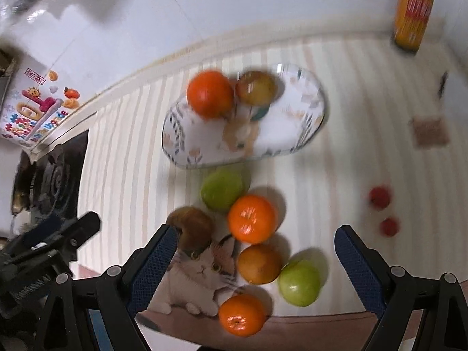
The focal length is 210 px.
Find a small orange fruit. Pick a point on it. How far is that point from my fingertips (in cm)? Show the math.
Where the fingertips would meet: pixel (257, 227), depth ≈ 12.9 cm
Small orange fruit: pixel (210, 93), depth ≈ 28.9 cm
Ahead = object depth - fingertip depth = 28.9 - 12.9 = 16.0 cm
Right of the fingertips ≈ -6.7 cm
Down from the fingertips ≈ -14.6 cm
Distance = √(ahead² + right² + down²) = √(16.0² + (-6.7)² + (-14.6)²) = 22.7 cm
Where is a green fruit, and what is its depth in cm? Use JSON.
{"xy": [299, 280], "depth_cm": 21.4}
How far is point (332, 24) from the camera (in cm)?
31.5
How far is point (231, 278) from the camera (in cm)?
27.9
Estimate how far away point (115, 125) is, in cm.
45.1
